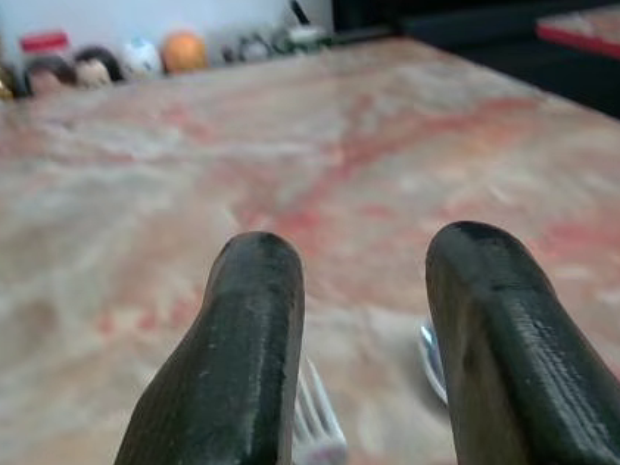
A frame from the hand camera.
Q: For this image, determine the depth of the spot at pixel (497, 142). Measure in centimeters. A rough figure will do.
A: about 52 cm
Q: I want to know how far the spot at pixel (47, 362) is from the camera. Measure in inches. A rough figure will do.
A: about 12 in
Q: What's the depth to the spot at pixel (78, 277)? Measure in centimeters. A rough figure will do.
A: about 39 cm
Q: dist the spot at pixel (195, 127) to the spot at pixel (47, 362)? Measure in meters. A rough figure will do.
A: about 0.37 m
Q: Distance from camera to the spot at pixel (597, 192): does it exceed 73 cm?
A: nope
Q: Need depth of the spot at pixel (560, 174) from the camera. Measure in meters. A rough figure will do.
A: about 0.45 m
